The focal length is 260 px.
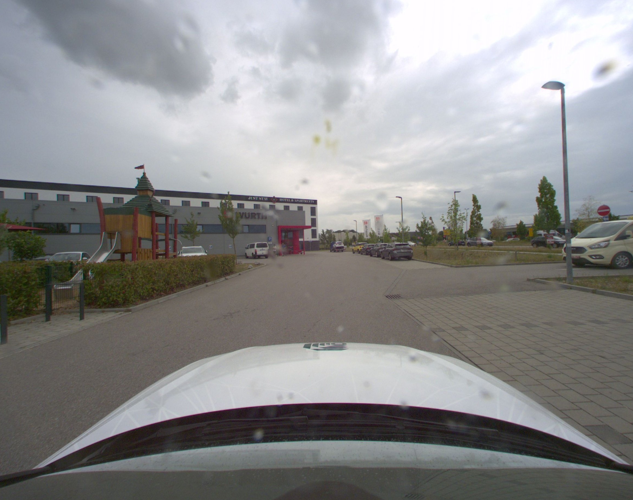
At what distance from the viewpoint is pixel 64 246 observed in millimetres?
27772

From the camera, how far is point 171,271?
8.82 metres

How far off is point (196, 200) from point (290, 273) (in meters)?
55.3

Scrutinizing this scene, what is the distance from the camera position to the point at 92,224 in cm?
2893

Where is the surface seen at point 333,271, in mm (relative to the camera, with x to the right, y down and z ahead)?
(918, 1151, 14650)

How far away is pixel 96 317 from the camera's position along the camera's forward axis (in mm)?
6034

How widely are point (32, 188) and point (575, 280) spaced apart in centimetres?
7219

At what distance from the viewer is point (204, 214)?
112ft

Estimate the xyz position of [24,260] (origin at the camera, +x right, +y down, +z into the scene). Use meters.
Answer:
(-12.85, 0.44, 11.89)

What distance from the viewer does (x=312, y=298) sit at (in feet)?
24.6

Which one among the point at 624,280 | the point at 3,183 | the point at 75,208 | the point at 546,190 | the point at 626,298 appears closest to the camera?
the point at 626,298

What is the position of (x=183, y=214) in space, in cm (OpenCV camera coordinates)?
(-1656, -433, 3309)

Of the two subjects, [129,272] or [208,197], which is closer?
[129,272]

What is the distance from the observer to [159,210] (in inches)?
503

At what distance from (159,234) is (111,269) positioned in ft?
22.1

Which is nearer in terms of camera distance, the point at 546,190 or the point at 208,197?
the point at 546,190

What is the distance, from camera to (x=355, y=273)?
525 inches

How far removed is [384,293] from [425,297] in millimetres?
1247

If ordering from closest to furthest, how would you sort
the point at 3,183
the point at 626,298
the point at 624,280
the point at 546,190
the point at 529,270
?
the point at 626,298 < the point at 624,280 < the point at 529,270 < the point at 546,190 < the point at 3,183

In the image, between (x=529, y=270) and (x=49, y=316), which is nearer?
(x=49, y=316)

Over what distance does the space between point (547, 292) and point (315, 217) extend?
70.4 meters

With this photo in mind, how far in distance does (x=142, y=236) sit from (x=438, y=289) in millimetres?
12057

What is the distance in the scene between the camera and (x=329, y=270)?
15423 mm
